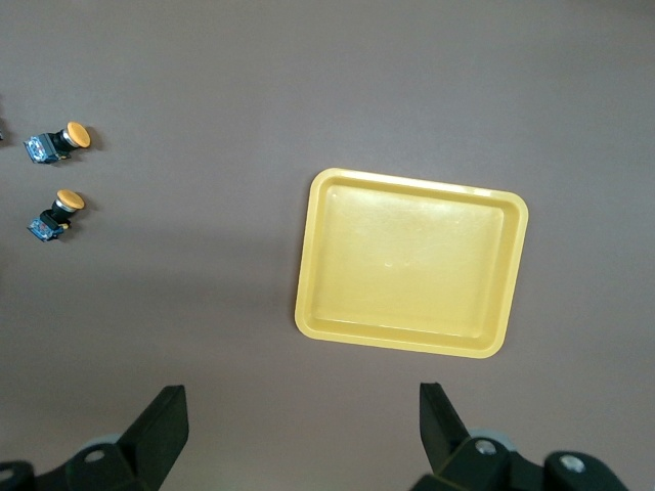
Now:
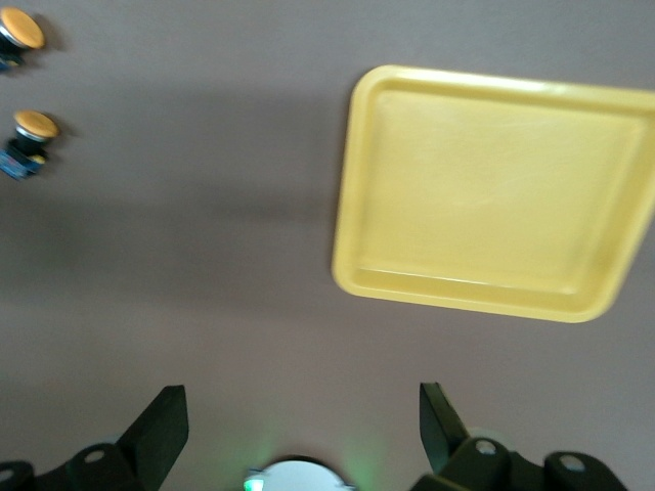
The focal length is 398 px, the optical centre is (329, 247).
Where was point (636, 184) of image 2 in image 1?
[506, 251]
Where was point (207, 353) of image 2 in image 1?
hidden
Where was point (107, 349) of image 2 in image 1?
[84, 400]
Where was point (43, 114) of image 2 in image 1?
[76, 192]
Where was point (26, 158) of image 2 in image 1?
[56, 224]
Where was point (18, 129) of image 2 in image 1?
[57, 201]
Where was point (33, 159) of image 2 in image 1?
[61, 225]
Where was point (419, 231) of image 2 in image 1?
[360, 287]
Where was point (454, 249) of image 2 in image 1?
[387, 301]
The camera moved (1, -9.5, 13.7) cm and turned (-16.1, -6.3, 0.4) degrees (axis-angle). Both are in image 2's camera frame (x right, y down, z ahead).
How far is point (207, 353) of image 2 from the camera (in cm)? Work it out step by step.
Same point in image 1: hidden, so can't triangulate
Depth by eye ~ 58.5 cm
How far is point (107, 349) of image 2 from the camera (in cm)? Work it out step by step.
Same point in image 1: (84, 400)
Lens distortion: small
Corrected for the turn = (84, 400) rotated by (16.1, 6.3, -0.4) degrees = (154, 278)
Parallax in y = 278 - 349 = -71 px
Pixels from centre = 278 - 247 = 31 px
Depth = (focal length * move down - pixels from centre * move ahead) / parallax = (398 * (-9.5) - 31 * 13.7) / (-71) = (-3781 - 424.7) / (-71) = -4205.7 / (-71) = 59.2 cm
